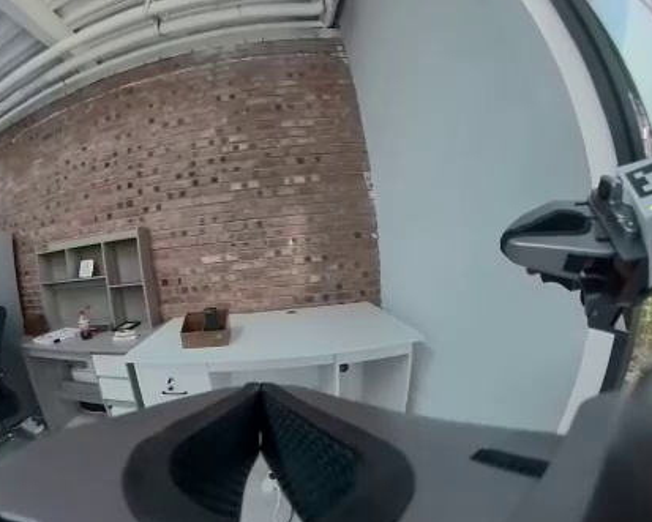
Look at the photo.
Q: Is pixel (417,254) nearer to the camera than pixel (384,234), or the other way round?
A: Pixel (417,254).
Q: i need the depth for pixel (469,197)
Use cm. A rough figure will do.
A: 78 centimeters.
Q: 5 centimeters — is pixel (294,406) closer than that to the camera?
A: No.
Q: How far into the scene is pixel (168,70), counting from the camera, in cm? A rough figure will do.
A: 111 centimeters.
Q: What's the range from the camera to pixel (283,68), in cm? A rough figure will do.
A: 129 centimeters.
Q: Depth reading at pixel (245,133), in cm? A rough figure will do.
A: 126 centimeters.
